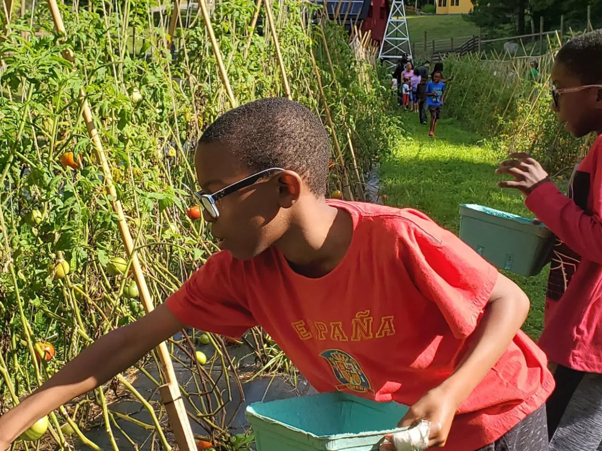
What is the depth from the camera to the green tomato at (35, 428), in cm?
165.3
